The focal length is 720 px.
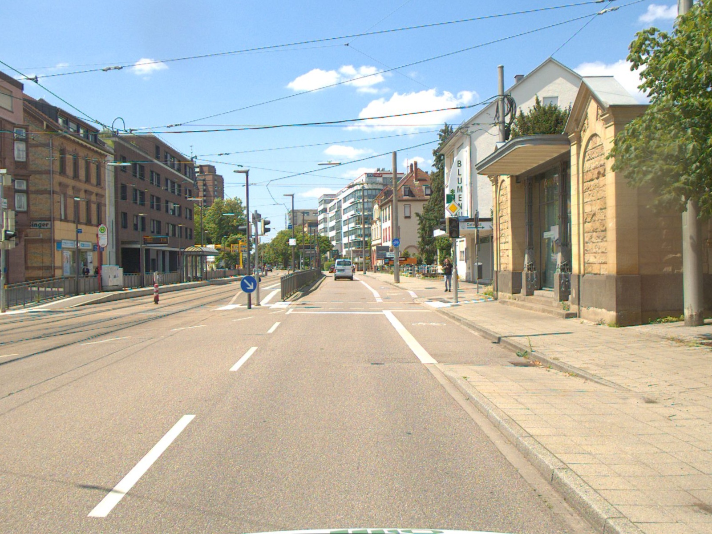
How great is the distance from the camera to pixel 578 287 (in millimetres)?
17779

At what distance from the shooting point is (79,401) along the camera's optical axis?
8.33 metres

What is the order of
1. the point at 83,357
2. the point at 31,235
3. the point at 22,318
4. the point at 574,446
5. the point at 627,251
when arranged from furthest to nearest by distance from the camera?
the point at 31,235
the point at 22,318
the point at 627,251
the point at 83,357
the point at 574,446

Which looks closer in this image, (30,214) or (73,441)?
(73,441)

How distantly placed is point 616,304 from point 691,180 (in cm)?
594

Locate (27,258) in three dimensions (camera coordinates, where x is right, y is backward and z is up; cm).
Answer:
(-2680, -5834, 63)

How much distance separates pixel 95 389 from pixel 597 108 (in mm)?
12590

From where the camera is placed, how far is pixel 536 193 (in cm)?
2443

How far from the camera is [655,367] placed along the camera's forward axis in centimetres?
1004

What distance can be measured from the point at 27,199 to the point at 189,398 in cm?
4918

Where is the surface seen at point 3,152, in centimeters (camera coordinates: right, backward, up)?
(-2432, -4931, 753)

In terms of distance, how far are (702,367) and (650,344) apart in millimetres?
2721

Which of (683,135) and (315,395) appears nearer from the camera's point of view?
(315,395)

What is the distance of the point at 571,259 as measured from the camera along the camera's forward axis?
1949 cm

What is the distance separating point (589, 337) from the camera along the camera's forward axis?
14147 mm

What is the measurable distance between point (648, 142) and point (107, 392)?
8524 mm

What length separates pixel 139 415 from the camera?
289 inches

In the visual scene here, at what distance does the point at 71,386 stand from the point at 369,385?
387cm

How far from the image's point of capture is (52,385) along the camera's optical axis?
964 centimetres

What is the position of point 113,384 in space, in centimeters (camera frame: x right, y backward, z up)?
(-322, -950, -148)

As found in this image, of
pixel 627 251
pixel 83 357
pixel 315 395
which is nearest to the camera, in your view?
pixel 315 395

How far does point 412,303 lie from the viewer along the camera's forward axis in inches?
1180

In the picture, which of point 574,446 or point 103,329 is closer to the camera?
point 574,446
